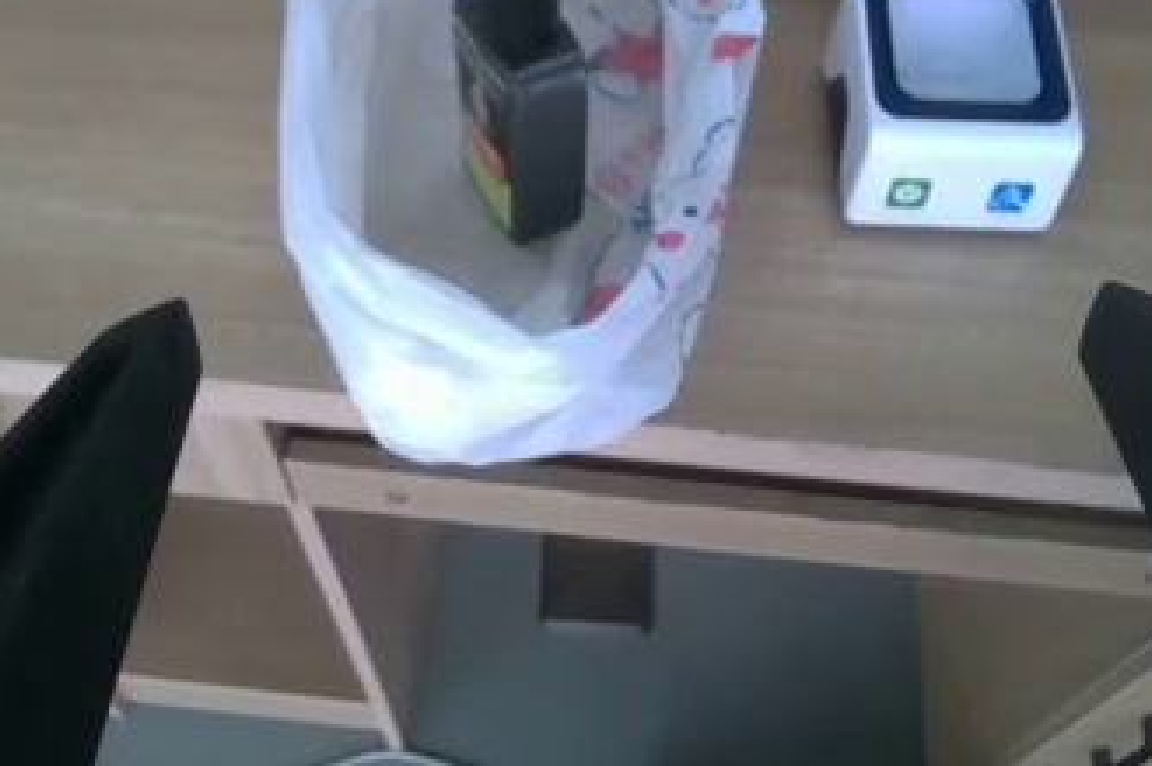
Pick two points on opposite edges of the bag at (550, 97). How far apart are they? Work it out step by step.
Real span ≈ 18.7 cm
Edge pixels: (281, 97), (747, 97)
Span in the image = 747 − 281 = 466 px
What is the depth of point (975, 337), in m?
0.50
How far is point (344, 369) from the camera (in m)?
0.44
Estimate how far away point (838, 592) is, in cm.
120.8
